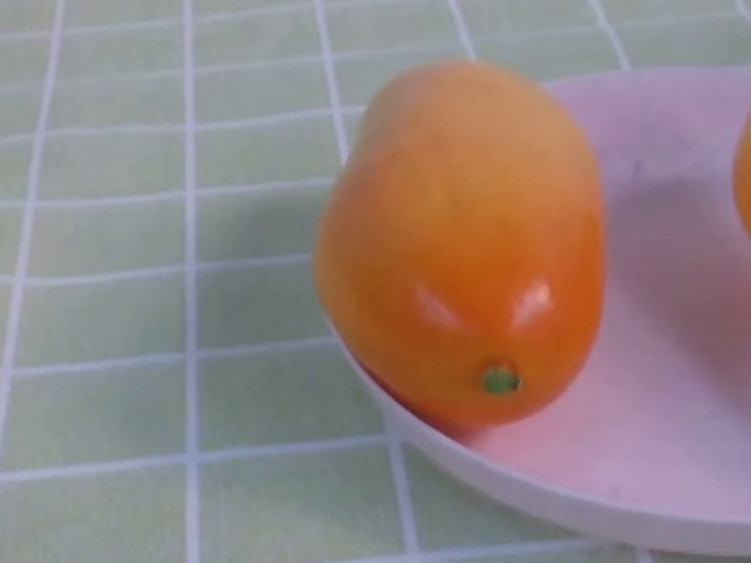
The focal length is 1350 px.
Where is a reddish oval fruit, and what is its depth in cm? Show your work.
Position in the image: (462, 234)
Opposite edges: (336, 189), (600, 305)
Apparent span = √((600 − 336)² + (305 − 189)²) = 288 px
True span ≈ 6.6 cm
Depth = focal length × true span ÷ apparent span = 1350 × 6.6 ÷ 288 = 30.9 cm
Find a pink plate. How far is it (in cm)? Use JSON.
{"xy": [675, 434], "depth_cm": 31.2}
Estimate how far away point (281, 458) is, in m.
0.321
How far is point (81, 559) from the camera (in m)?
0.301
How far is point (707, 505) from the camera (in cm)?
29.5
